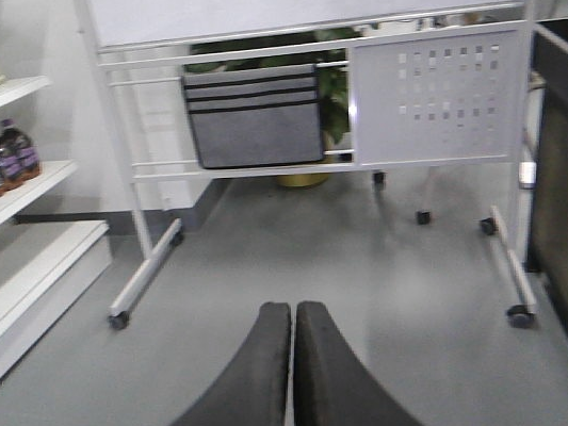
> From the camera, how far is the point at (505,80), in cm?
It's roughly 140 centimetres from the lens.
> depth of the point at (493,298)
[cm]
Maybe 157 centimetres.
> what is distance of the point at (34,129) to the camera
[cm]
212 centimetres, roughly.
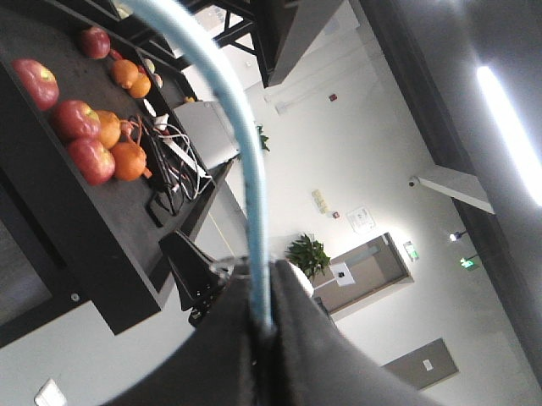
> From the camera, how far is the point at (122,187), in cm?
It's roughly 105 centimetres from the lens.
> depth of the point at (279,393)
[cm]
Maybe 8 centimetres.
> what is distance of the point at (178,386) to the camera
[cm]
6 centimetres, roughly.
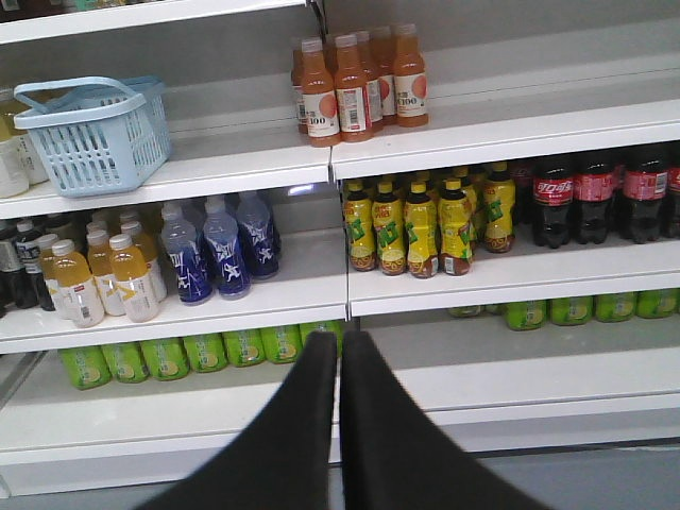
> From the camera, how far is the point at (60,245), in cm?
It's roughly 106 centimetres from the lens.
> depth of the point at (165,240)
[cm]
Maybe 109 centimetres.
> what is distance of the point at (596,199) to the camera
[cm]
110 centimetres, roughly.
